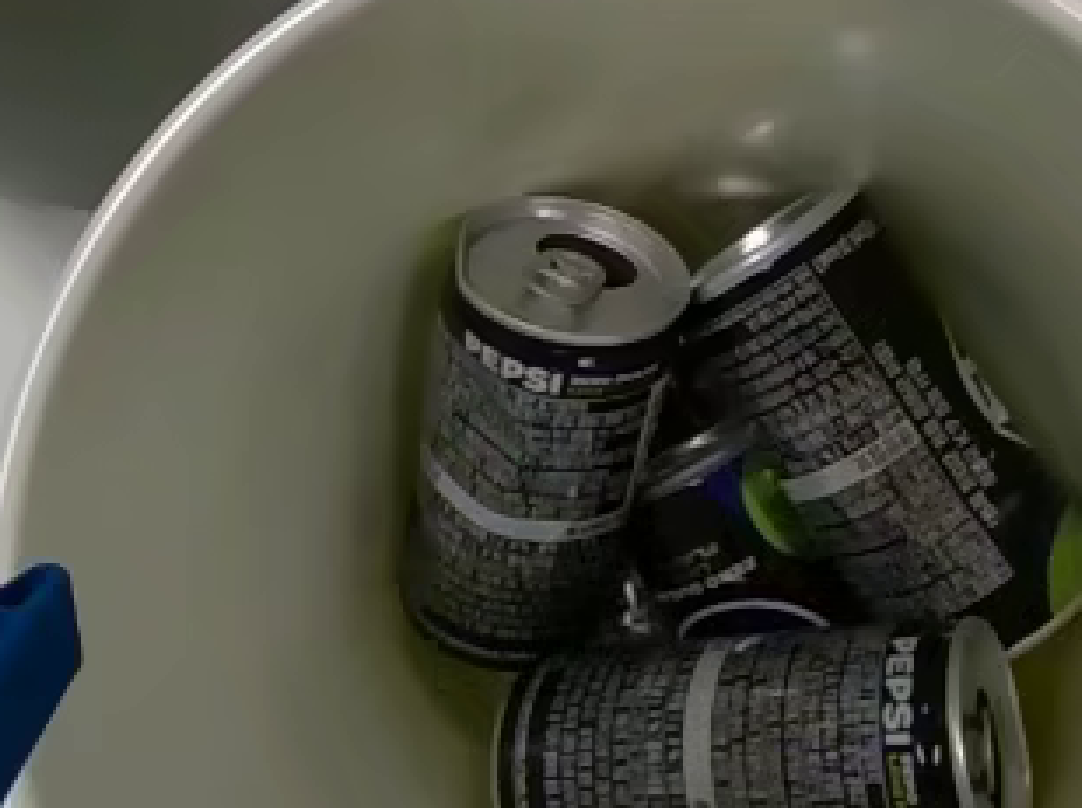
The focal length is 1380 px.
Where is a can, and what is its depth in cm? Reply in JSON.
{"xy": [866, 764], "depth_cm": 26.2}
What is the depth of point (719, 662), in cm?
29.3
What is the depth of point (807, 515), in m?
0.316
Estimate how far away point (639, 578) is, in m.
0.337
